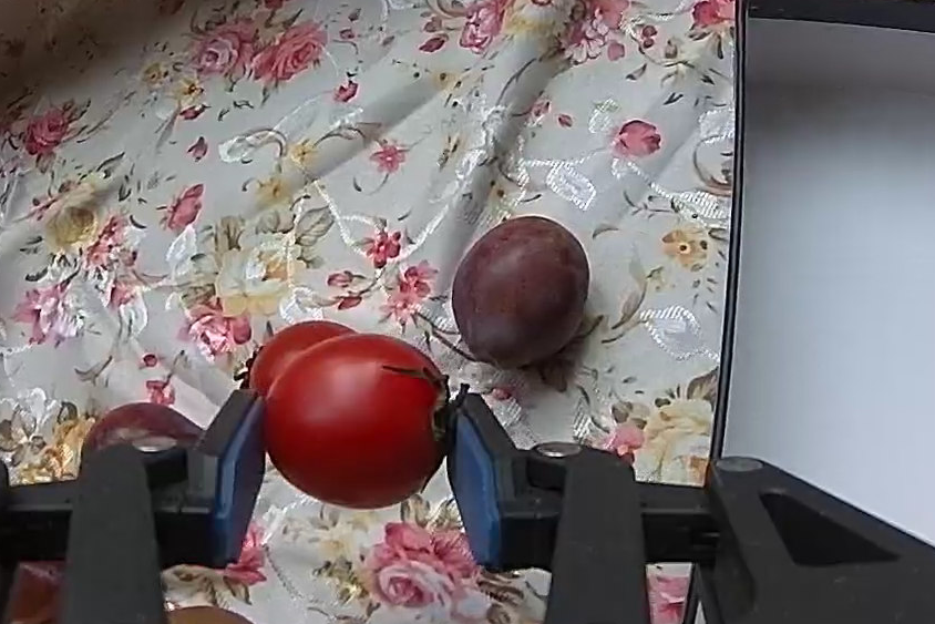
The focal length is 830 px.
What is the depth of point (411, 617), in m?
0.191
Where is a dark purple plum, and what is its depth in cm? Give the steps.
Position in the image: (520, 286)
Opposite edges: (508, 367), (531, 216)
Size in the image = sqrt((531 - 508)^2 + (367 - 216)^2) = 153 px
Actual size ≈ 3.8 cm
Distance from the camera = focal length * actual size / size in the image = 830 * 3.8 / 153 = 20.6 cm
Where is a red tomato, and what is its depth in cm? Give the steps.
Position in the image: (353, 421)
Opposite edges: (264, 414), (440, 426)
Size in the image = sqrt((440 - 264)^2 + (426 - 414)^2) = 176 px
Actual size ≈ 2.7 cm
Distance from the camera = focal length * actual size / size in the image = 830 * 2.7 / 176 = 12.7 cm
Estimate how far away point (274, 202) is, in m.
0.264
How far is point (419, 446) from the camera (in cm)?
12.0
